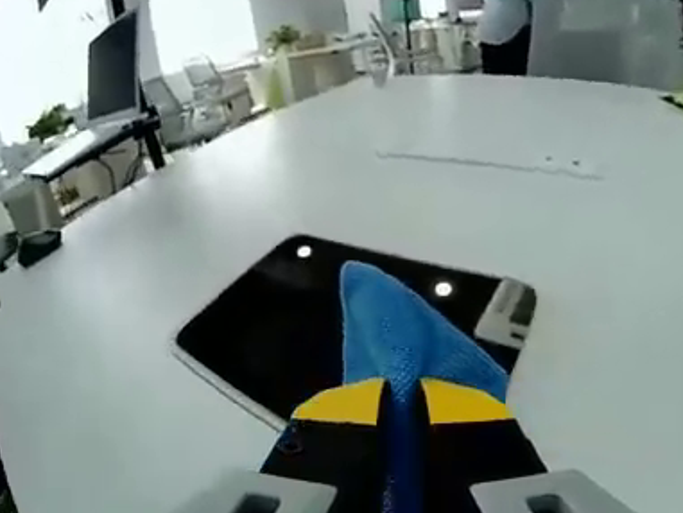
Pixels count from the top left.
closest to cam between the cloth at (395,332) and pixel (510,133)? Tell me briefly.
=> The cloth at (395,332) is the nearer one.
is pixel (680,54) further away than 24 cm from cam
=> yes
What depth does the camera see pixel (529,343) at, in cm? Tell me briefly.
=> 21.4 cm or so.
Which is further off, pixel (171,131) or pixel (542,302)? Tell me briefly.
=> That would be pixel (171,131).
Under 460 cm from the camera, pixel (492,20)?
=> yes
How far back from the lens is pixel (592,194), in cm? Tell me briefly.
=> That's 32.9 cm.
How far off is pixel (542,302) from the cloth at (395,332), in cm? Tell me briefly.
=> Looks like 16.2 cm.
